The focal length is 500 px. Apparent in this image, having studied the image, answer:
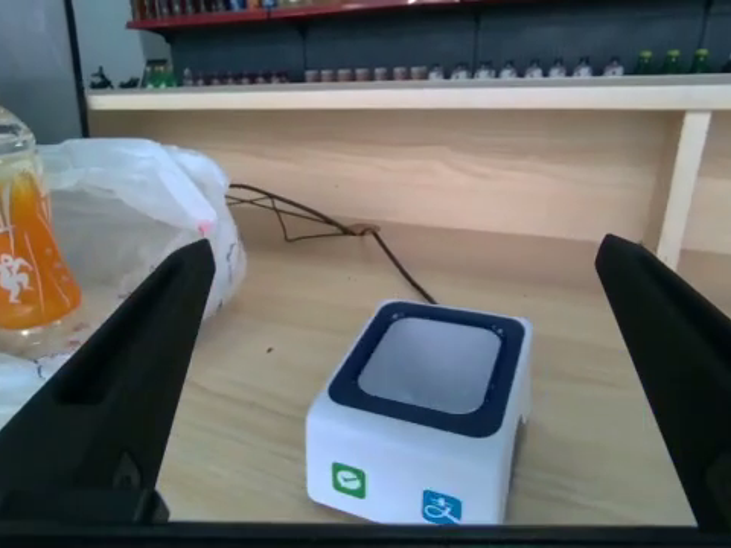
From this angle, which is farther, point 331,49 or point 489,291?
point 331,49

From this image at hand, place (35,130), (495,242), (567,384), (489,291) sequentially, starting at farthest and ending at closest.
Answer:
1. (35,130)
2. (495,242)
3. (489,291)
4. (567,384)

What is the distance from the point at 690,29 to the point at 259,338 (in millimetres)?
1630

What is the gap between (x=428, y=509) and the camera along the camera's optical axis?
0.679 feet

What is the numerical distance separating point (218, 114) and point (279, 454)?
1.670ft

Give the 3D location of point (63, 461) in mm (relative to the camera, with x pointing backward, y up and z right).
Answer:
(-66, -25, -40)

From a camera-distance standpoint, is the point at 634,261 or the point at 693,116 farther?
the point at 693,116

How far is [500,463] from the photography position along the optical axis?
198mm

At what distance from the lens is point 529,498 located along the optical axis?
24.9 centimetres

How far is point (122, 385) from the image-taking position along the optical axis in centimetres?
8.0

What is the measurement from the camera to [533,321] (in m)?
0.387

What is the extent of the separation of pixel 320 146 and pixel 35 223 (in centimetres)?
32.7

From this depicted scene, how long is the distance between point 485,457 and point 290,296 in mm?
294

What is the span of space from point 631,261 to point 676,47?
1.704 meters

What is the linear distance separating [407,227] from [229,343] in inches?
10.81

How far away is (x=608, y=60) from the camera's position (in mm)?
1518

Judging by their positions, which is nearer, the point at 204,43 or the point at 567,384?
the point at 567,384

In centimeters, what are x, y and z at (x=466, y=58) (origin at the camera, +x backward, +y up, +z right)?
(-167.9, 73.3, 34.3)

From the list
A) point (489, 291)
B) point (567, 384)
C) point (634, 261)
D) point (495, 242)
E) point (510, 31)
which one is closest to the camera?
point (634, 261)

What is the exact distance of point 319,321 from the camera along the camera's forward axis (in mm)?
416

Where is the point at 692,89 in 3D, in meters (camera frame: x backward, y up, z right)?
(-0.357, 0.136, 0.239)

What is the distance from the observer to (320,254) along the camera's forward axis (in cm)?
54.6

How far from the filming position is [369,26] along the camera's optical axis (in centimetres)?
173.1
